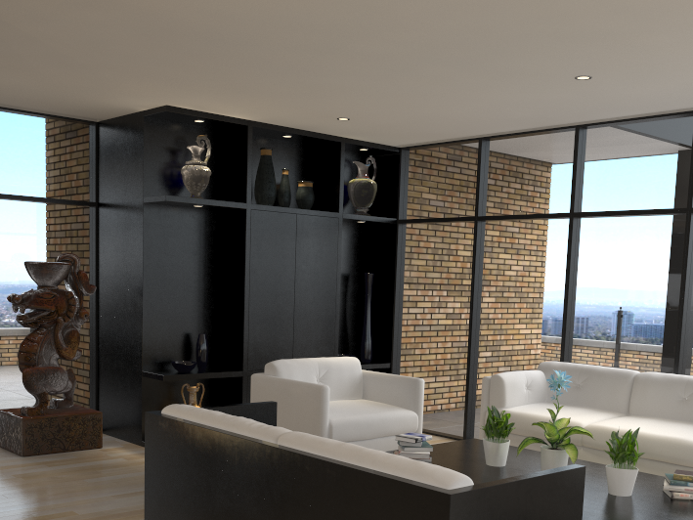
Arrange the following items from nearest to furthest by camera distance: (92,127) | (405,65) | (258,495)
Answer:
1. (258,495)
2. (405,65)
3. (92,127)

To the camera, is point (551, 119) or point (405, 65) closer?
point (405, 65)

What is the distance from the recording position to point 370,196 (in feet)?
27.6

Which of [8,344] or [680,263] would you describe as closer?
[680,263]

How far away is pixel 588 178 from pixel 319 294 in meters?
2.53

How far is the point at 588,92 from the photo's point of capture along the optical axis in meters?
5.98

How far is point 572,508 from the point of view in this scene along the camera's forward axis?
327cm

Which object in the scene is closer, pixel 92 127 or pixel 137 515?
pixel 137 515

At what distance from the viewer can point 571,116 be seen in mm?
6824

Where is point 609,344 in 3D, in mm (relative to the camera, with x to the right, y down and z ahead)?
(2089, 672, 6856)

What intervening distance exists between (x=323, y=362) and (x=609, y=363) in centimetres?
231

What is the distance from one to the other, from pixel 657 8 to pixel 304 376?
3.35m

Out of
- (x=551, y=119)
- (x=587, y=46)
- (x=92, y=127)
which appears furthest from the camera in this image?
(x=92, y=127)

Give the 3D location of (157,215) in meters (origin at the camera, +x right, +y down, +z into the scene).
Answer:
(-1.55, -0.36, 7.21)

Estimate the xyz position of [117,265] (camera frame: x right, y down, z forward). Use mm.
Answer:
(-1955, 50, 7423)

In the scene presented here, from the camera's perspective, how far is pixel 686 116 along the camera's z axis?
6534mm

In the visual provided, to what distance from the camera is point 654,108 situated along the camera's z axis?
6.44 m

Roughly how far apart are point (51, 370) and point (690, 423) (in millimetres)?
4792

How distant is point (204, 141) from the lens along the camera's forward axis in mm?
7520

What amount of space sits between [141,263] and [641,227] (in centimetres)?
397

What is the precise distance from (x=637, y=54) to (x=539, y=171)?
249 centimetres

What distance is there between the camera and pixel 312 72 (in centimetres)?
568

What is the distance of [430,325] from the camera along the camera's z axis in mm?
8274
